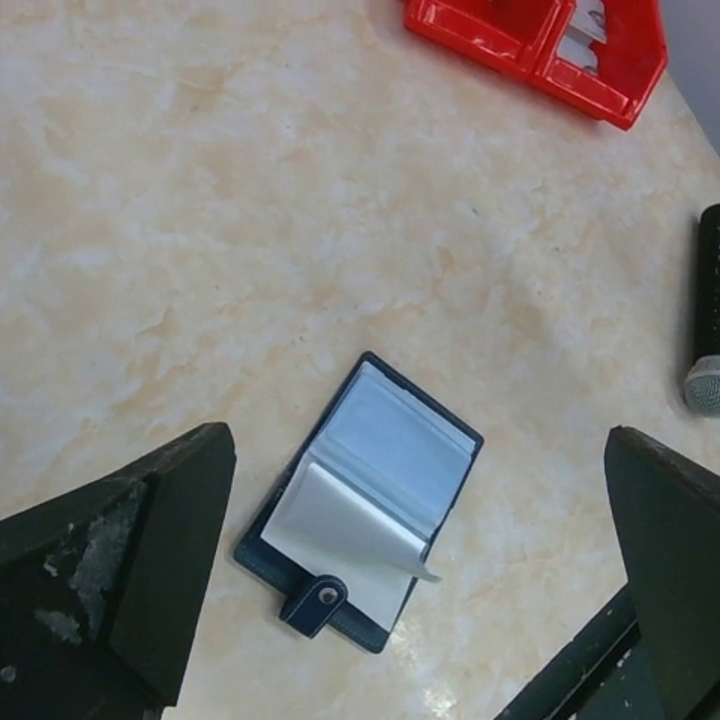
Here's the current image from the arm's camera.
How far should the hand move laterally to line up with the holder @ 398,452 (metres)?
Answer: 0.010 meters left.
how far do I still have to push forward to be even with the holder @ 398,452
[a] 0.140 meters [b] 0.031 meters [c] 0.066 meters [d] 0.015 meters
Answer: a
